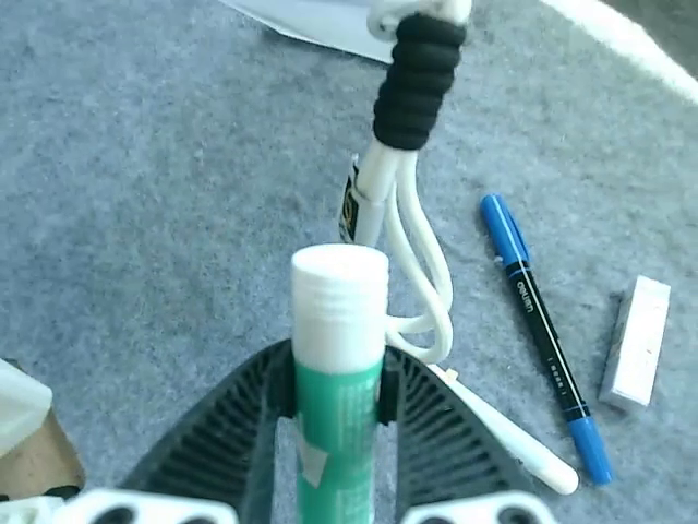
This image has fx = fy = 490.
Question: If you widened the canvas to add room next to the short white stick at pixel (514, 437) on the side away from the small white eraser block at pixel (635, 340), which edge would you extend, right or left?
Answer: left

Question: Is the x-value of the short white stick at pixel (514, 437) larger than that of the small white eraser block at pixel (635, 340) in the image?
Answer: no

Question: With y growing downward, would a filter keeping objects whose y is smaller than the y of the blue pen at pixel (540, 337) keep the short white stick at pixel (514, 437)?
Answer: no

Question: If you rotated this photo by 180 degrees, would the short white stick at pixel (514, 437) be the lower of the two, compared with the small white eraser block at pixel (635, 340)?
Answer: no

